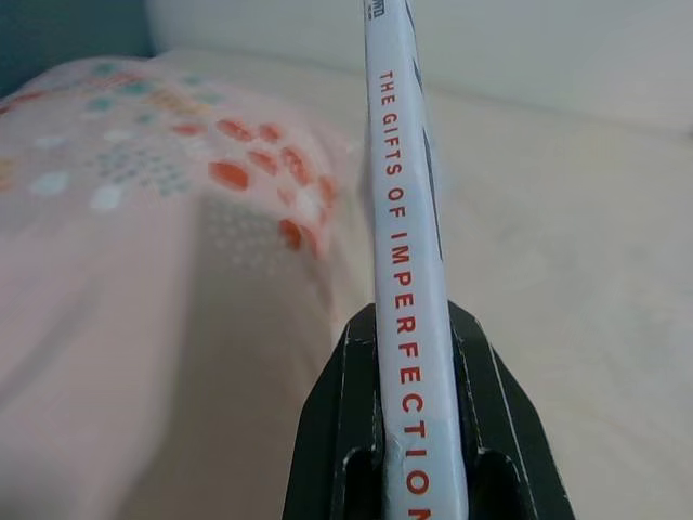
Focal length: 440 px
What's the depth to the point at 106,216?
0.238 meters
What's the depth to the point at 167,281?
0.228 meters
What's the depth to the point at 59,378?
0.179 meters
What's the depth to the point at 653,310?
0.498 meters
